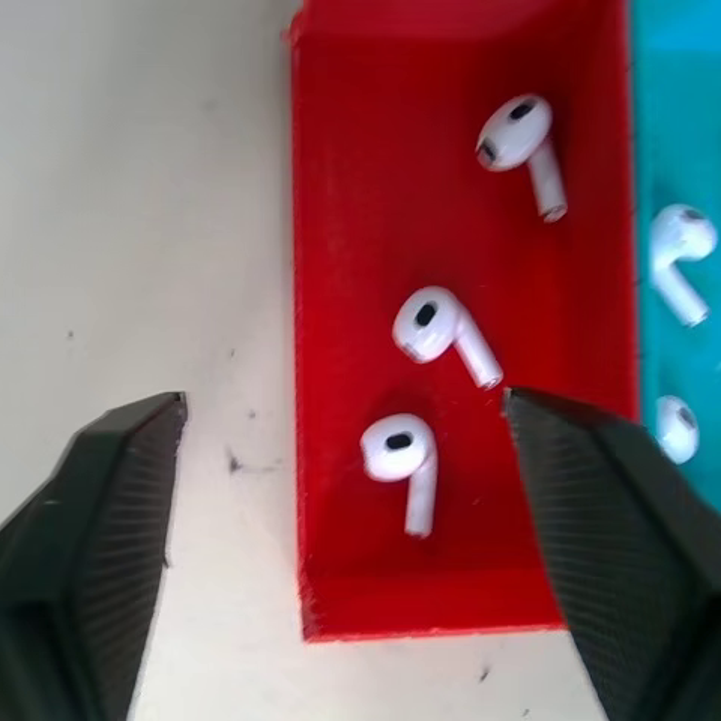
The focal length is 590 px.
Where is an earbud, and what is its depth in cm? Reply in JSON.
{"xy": [512, 138], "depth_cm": 16.7}
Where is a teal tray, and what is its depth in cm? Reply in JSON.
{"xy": [720, 128], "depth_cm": 18.1}
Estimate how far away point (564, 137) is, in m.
0.17
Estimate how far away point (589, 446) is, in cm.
7.5
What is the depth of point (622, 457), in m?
0.07
